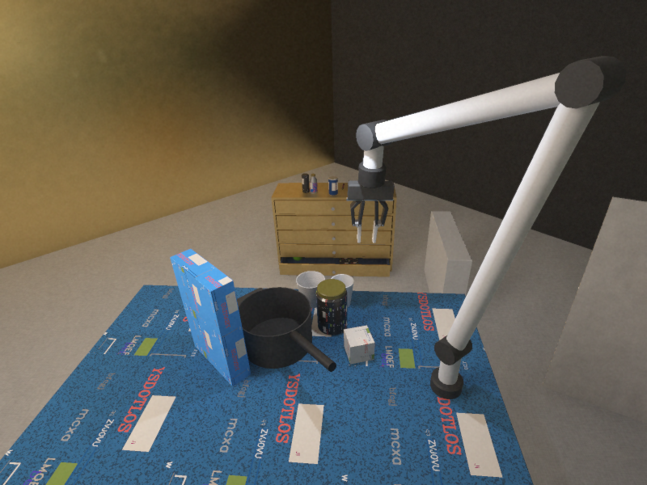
(1) what depth is the surface at <519, 325> at
Solution: 2421mm
(2) what depth is the cup seen at <310, 282> at
Solution: 1230mm
(3) what depth is the box seen at <358, 344> at
Solution: 975mm
(4) what depth is the pot seen at <276, 320> at
Solution: 1150mm
(5) what depth is the surface at <503, 304> at
Solution: 2599mm
(6) what depth is the surface at <501, 253> at
Solution: 656mm
(7) How far is the cup seen at <310, 282> to the box seen at <358, 344>?
Solution: 316mm
(8) Is the surface at <522, 472> farther from the camera than the surface at <333, 409>, or is it the other way around?
Solution: the surface at <333, 409>
